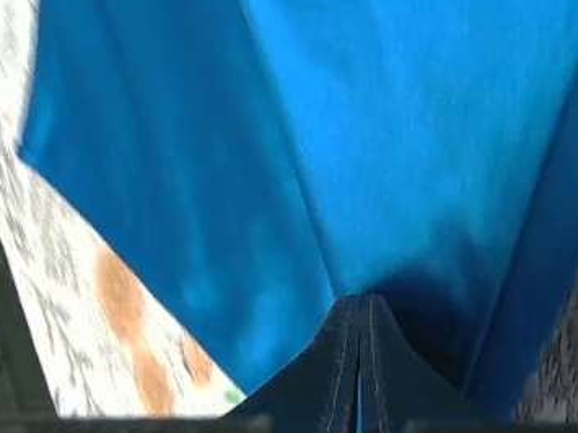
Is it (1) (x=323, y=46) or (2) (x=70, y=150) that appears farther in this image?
(2) (x=70, y=150)

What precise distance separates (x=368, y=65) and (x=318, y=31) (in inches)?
0.70

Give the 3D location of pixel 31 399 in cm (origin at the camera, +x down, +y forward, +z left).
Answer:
(10.3, 37.5, 14.3)

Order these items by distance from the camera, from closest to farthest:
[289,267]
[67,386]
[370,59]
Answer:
[370,59], [289,267], [67,386]

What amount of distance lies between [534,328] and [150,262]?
0.499 feet

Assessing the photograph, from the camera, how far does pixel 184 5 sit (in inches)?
7.86

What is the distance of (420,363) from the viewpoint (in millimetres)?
99

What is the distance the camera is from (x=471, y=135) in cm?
12.9

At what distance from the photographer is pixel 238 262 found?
19.9 cm

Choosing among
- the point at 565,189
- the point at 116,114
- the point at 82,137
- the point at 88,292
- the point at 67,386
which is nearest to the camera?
the point at 565,189

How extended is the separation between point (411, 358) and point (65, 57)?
0.213 metres

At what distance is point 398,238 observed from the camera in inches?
5.78

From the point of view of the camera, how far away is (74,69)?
26.1 cm

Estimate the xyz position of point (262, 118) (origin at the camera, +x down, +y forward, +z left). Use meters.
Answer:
(-0.027, 0.180, 0.007)

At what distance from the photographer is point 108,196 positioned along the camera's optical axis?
25.5 cm

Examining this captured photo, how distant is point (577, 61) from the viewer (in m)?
0.111

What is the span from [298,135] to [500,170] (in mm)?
59

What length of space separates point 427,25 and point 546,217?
4.8 cm

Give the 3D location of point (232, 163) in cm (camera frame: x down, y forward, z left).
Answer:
(-1.6, 19.4, 1.6)

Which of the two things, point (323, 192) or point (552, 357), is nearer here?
point (552, 357)

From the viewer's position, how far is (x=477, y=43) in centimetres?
12.5

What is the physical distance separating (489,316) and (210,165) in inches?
4.08

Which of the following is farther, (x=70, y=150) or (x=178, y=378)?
(x=70, y=150)
